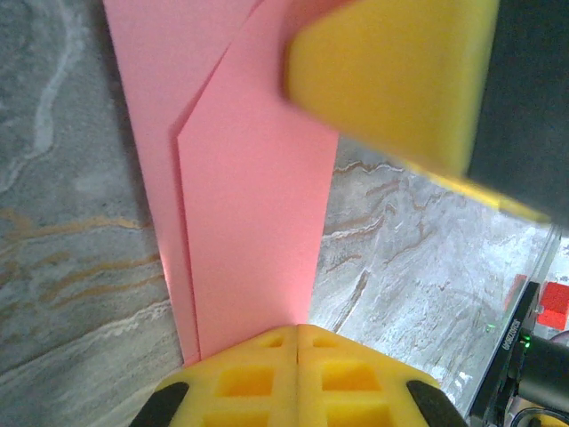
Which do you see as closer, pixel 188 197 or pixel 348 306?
pixel 188 197

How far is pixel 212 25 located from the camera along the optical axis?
6.0 centimetres

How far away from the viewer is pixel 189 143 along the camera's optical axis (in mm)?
62

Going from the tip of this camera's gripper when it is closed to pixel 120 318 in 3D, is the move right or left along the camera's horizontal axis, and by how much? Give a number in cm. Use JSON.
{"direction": "left", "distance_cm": 3.1}

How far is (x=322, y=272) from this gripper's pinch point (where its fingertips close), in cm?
2.2

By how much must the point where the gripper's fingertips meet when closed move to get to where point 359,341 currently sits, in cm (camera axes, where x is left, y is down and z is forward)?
(-2.4, 1.1, 3.3)

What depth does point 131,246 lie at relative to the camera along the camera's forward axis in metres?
0.061

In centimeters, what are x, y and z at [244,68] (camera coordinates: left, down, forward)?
(0.9, -2.8, 6.6)

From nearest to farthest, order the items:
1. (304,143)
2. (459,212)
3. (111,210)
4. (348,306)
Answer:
1. (111,210)
2. (304,143)
3. (348,306)
4. (459,212)

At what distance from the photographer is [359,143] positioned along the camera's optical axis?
106 millimetres

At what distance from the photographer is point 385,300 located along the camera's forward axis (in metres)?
0.136

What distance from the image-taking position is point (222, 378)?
0.223ft

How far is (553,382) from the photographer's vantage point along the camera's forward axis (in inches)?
12.09

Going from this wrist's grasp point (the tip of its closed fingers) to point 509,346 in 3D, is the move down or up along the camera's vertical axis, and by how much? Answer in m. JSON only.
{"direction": "down", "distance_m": 0.089}

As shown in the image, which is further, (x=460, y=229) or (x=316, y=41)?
(x=460, y=229)

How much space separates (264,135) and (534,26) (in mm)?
48

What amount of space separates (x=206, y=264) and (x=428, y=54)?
0.176 ft

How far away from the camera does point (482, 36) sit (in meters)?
0.050

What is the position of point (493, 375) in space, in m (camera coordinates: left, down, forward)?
(-0.181, 0.142, 0.304)

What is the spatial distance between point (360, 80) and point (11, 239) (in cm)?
6.0

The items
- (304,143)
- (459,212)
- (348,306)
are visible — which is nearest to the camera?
(304,143)

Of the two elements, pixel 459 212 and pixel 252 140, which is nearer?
pixel 252 140

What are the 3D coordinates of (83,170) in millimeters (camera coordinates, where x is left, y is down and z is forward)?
(32, -7, 53)

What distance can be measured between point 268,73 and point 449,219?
0.136m

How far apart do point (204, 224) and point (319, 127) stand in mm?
38

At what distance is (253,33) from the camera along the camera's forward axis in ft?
0.216
